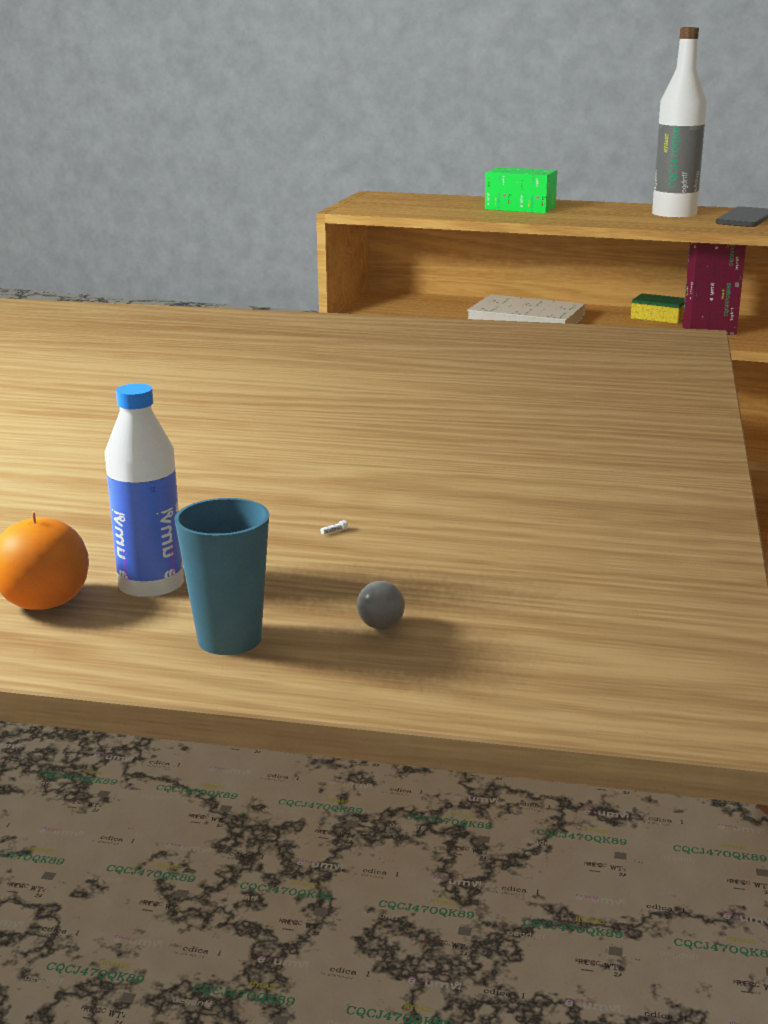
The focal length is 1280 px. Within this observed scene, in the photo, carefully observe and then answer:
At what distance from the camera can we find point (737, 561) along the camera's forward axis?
1177 millimetres

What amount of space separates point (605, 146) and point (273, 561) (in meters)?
3.352

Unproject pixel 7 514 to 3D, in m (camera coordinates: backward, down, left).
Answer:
(-1.289, 0.003, 0.378)

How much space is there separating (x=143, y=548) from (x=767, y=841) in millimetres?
1171

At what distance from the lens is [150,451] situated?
1.074 m

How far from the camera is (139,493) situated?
42.56 inches

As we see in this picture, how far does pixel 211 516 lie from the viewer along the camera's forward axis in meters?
1.037

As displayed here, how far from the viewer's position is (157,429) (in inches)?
42.58

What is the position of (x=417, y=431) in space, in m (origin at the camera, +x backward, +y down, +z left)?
(-1.507, -0.094, -0.039)

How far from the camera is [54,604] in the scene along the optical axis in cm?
108.0

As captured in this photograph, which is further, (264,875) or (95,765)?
(95,765)

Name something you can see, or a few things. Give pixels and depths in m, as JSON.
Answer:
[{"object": "cup", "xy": [225, 571], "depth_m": 0.987}]

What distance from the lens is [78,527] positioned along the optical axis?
1.258 m

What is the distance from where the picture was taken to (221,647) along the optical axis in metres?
1.021

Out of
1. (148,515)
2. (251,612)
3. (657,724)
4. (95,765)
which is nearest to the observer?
(657,724)

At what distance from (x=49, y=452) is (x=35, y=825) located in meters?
0.721

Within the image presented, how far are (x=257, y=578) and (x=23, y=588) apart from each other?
0.205 m

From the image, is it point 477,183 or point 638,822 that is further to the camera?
point 477,183
